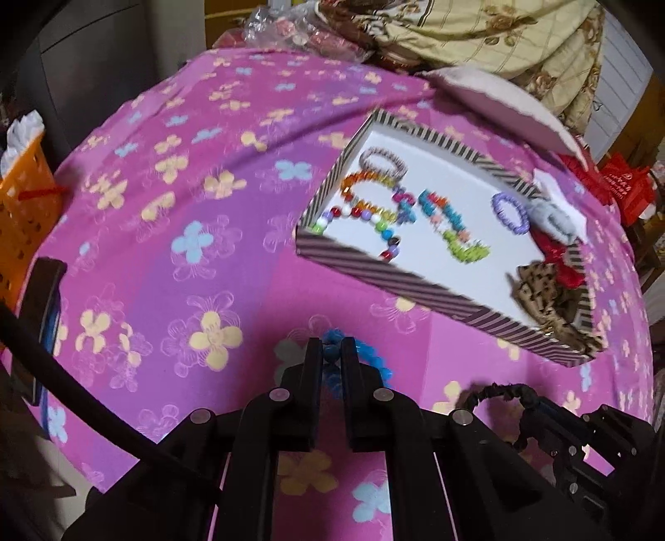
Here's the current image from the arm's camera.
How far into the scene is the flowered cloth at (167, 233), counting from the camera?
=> 19.5 centimeters
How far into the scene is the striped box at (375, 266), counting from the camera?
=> 17.4 centimeters
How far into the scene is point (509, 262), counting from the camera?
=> 23.5 centimeters
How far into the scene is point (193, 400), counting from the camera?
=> 14.2 centimeters
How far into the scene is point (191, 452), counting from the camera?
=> 4.9 centimeters
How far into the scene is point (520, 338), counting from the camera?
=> 17.6 centimeters
